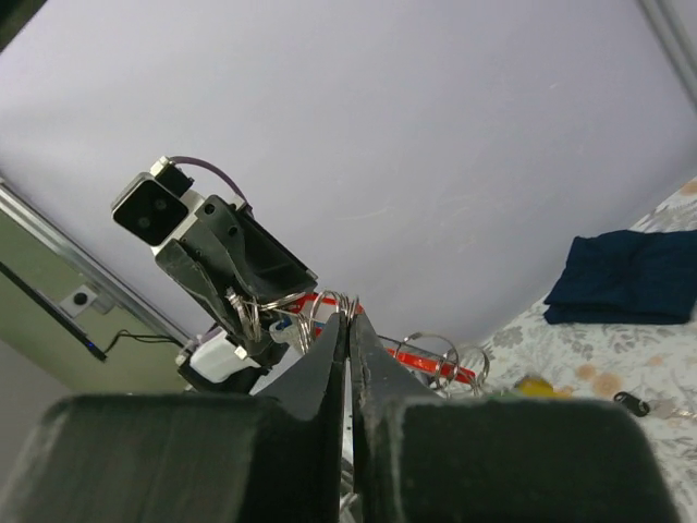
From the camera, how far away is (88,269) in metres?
0.771

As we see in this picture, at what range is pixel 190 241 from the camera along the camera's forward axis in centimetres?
30.3

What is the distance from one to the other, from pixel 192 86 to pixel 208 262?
53.7cm

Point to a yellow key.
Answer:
(533, 384)

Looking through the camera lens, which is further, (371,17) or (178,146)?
(178,146)

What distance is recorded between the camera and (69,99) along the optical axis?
696mm

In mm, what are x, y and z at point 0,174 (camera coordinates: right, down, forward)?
(-607, -158, 727)

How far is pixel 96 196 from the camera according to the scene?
0.750 meters

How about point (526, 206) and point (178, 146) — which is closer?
point (178, 146)

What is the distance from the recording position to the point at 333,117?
734 millimetres

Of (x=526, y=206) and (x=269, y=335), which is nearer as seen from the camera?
(x=269, y=335)

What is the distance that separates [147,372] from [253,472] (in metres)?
2.686

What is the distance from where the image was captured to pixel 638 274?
62.3 centimetres

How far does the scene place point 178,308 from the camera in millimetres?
831

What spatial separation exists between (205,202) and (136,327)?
0.645 metres

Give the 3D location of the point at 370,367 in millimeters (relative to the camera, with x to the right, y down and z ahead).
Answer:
(4, 22, 93)

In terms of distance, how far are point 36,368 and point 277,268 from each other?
2.741 metres

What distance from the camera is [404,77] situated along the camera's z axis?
0.720 meters
